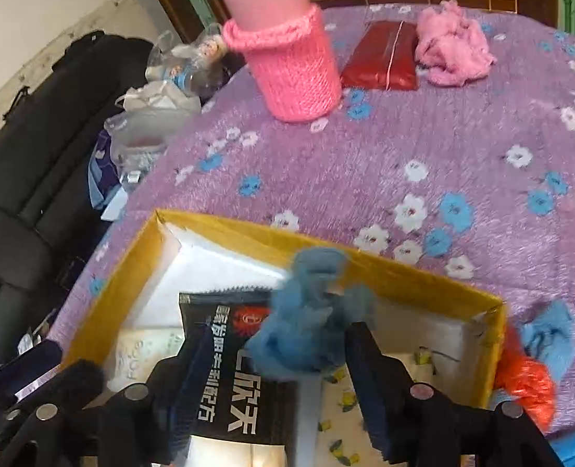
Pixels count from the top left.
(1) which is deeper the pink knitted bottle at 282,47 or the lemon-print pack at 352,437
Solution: The pink knitted bottle is the more distant one.
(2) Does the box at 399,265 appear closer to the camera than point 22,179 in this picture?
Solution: Yes.
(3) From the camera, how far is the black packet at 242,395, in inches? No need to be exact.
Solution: Approximately 5 in.
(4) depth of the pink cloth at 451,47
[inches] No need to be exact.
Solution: It's 10 in away.
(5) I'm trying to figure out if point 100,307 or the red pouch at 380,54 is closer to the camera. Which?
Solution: Point 100,307 is nearer the lens.
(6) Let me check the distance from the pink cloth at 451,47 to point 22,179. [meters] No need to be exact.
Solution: Straight line: 1.10 m.
